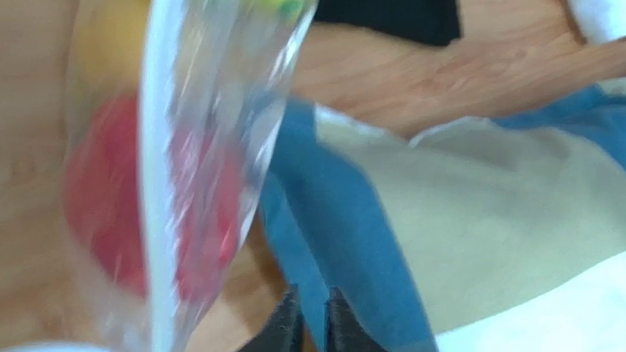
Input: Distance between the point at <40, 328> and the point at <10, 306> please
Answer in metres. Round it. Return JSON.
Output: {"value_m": 0.02}
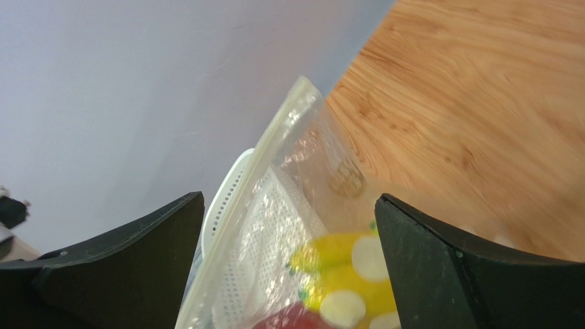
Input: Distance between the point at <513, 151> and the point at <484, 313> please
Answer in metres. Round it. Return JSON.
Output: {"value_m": 0.29}
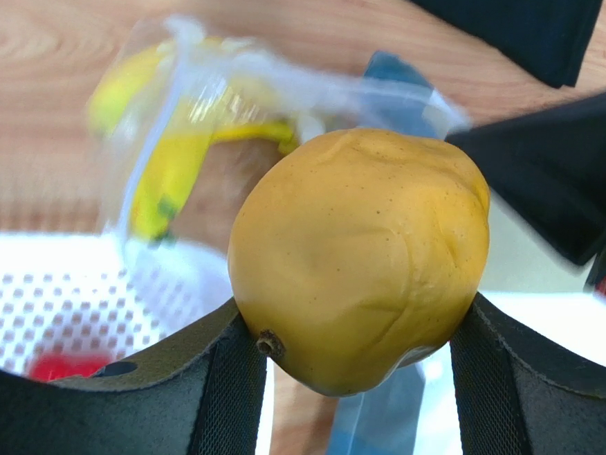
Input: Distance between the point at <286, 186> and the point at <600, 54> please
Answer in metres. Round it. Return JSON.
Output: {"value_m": 0.56}
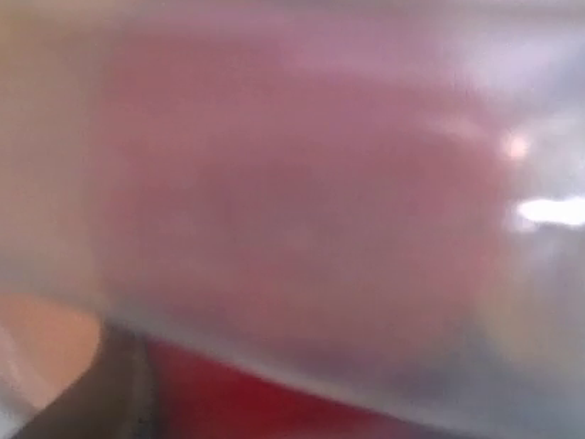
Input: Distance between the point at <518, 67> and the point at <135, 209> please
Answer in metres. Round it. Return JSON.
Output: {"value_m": 0.05}
